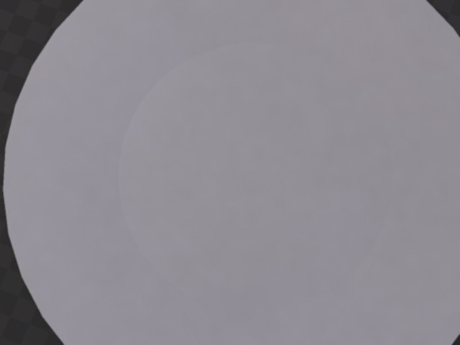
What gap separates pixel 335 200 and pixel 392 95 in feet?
0.178

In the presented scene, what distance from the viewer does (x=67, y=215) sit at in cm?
26.7

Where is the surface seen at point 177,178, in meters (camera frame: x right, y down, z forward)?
(-0.024, 0.003, 0.278)

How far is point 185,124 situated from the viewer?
283 millimetres

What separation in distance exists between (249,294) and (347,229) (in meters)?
0.052

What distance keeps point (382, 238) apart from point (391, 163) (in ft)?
0.112

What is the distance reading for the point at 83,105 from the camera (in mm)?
276

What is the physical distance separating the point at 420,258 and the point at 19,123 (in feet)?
0.595

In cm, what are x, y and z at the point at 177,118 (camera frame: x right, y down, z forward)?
(-2.4, -2.5, 28.3)

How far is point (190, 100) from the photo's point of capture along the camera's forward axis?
0.934ft

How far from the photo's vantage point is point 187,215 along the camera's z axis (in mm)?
276

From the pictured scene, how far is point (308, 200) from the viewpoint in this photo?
0.277 meters

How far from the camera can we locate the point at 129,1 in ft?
0.920

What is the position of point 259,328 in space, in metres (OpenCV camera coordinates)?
(0.012, 0.066, 0.265)

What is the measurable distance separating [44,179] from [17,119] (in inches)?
1.11

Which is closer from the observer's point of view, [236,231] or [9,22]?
[236,231]

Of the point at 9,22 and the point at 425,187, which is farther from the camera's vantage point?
the point at 9,22

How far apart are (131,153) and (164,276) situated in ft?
0.187

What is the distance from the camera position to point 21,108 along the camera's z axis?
10.57 inches

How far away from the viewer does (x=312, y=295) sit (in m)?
0.270
